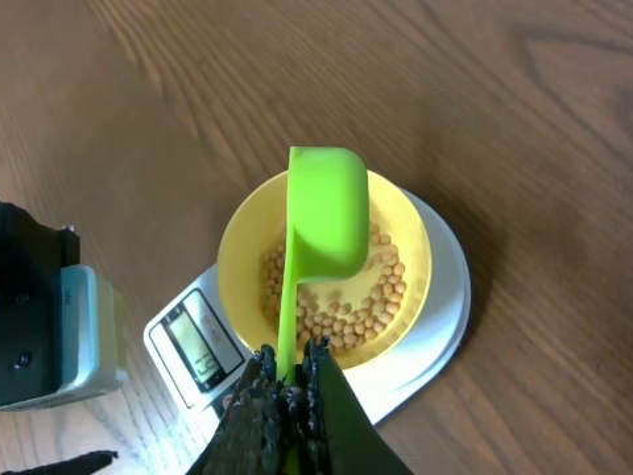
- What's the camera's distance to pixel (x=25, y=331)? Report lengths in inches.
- Roughly 4.9 inches.
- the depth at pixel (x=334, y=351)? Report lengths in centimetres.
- Roughly 25.3 centimetres.
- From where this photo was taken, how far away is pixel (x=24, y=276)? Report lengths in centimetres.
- Roughly 12.8 centimetres.
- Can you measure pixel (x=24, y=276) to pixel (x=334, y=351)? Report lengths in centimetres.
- Roughly 17.1 centimetres.
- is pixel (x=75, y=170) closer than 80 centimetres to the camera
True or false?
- True.
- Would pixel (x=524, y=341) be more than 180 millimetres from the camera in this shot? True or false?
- True.
